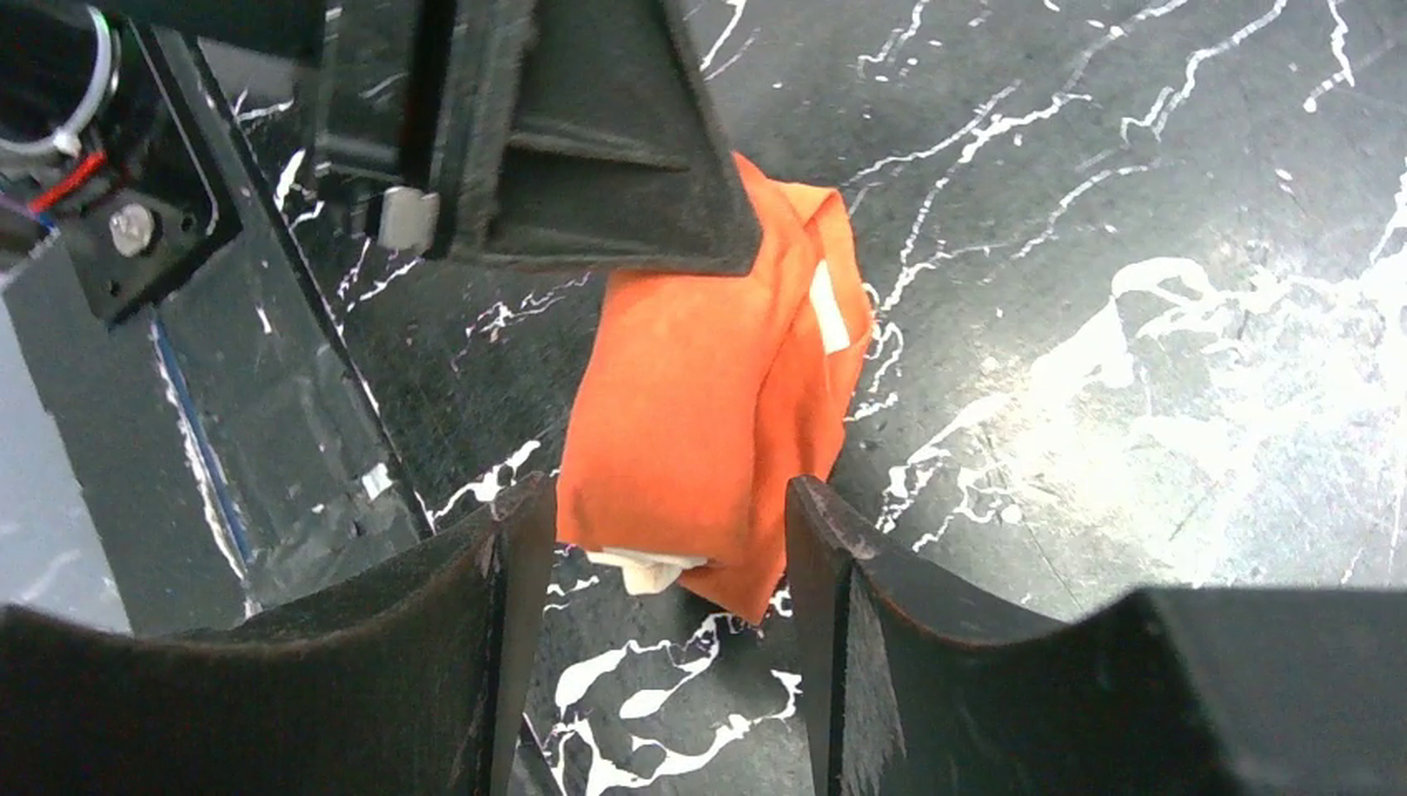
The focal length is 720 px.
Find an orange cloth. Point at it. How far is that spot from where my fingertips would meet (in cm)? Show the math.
Where the fingertips would meet: pixel (666, 490), depth ~ 14.9 cm
Orange cloth: pixel (715, 393), depth ~ 16.3 cm
Ahead = object depth - fingertip depth = 16.3 - 14.9 = 1.4 cm
Right of the fingertips ~ 1.0 cm
Down from the fingertips ~ -2.0 cm
Straight-line distance = sqrt(ahead**2 + right**2 + down**2) = sqrt(1.4**2 + 1.0**2 + (-2.0)**2) = 2.6 cm
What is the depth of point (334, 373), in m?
0.25
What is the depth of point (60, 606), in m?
0.27
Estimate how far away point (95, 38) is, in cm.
27.5
